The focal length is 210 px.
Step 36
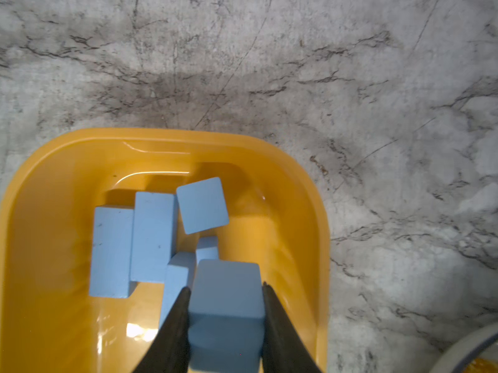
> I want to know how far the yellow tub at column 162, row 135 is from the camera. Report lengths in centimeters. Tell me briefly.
About 9.9cm from the camera.
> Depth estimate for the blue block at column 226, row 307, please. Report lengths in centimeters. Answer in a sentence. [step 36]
Its depth is about 7.6cm.
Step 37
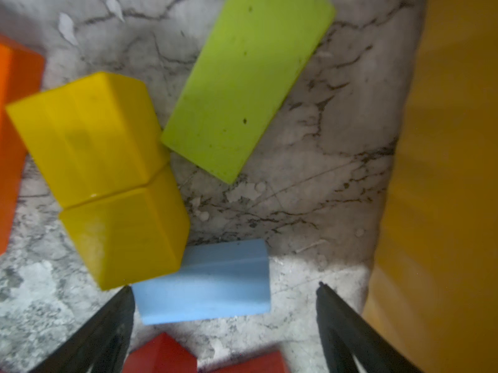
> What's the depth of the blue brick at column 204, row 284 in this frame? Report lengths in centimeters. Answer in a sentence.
Its depth is about 9.1cm.
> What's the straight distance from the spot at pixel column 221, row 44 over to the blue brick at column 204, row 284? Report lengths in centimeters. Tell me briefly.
Somewhere around 8.7cm.
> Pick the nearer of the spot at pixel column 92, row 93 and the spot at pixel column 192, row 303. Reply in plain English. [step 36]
The spot at pixel column 192, row 303, by the look of it.
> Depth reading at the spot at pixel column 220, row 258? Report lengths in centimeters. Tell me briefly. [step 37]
About 9.3cm from the camera.
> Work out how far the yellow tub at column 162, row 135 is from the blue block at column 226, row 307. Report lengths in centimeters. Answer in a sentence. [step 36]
My estimate is 7.7cm.
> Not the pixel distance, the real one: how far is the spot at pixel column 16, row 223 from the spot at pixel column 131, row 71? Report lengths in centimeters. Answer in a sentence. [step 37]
The distance is about 8.7cm.
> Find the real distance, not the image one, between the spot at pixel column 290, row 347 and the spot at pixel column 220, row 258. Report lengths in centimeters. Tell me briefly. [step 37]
Approximately 8.1cm.
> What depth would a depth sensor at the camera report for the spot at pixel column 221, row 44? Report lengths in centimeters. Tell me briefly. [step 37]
6.5cm or so.
